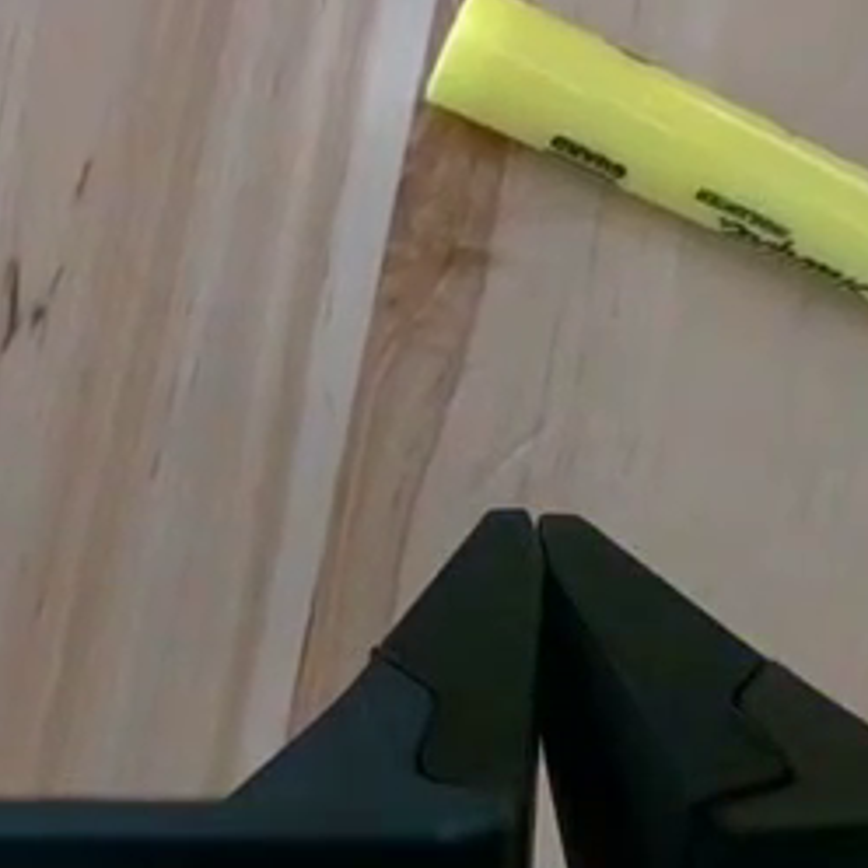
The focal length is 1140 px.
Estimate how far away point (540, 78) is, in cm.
15.6
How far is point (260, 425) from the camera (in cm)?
16.4
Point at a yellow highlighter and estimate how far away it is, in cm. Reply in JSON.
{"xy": [806, 201], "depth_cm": 15.8}
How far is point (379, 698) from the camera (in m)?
0.068
